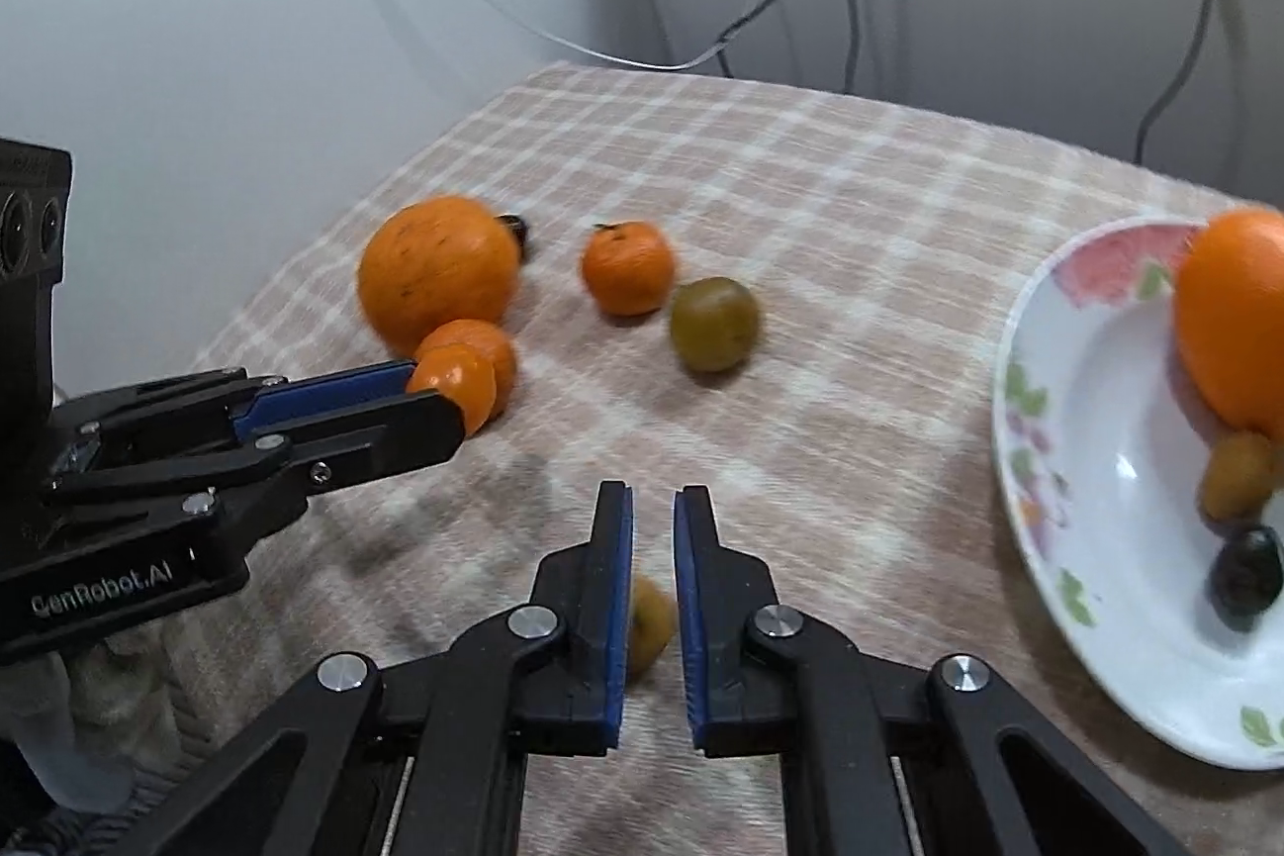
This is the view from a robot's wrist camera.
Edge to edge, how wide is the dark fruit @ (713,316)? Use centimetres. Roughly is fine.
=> approximately 3 cm
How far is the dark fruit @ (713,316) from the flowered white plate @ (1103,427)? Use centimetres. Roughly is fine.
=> approximately 13 cm
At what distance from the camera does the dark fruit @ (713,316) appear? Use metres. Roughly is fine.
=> approximately 0.20 m
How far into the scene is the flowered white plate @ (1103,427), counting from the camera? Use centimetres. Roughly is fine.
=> approximately 14 cm
